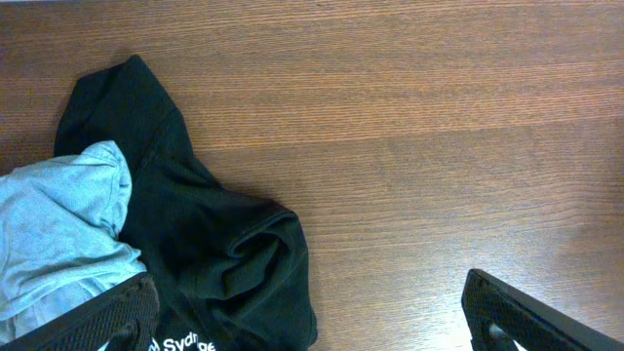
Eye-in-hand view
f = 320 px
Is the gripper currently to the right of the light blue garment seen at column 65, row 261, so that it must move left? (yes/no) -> Yes
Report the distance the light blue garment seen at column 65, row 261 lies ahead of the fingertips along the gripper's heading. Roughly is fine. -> 4 inches
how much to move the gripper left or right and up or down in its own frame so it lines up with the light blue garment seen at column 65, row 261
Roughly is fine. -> 7 inches to the left; 4 inches down
